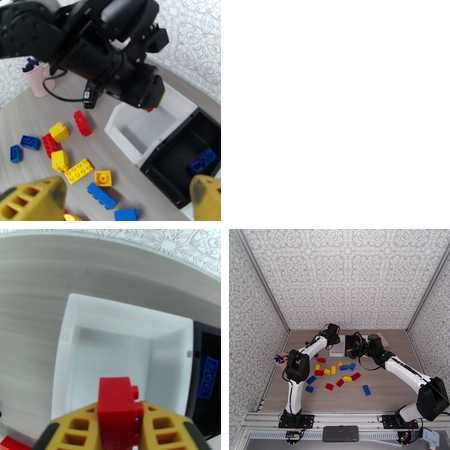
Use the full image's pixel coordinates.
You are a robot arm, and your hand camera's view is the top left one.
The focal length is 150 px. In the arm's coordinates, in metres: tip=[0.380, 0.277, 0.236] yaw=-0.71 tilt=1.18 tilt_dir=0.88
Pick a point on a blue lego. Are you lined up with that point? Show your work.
Blue lego: pixel (203, 160)
Going straight down, the gripper lands at: (136, 208)
Offset right in the image ≈ 0.151 m
Offset up in the image ≈ 0.088 m
Image right, in the arm's axes = (cos(yaw), sin(yaw)) = (cos(-0.71), sin(-0.71)) = (0.758, -0.652)
Image up, in the arm's axes = (-sin(yaw), cos(yaw)) = (0.652, 0.758)
Move = offset right · image right + offset up · image up = 0.151 · (0.758, -0.652) + 0.088 · (0.652, 0.758) = (0.172, -0.032) m
New position = tip + move = (0.380, 0.277) + (0.172, -0.032) = (0.552, 0.245) m
Distance to move = √(0.172² + (-0.032)²) = 0.175 m
Lined up (within 0.02 m)? 0.175 ≥ 0.02, so no
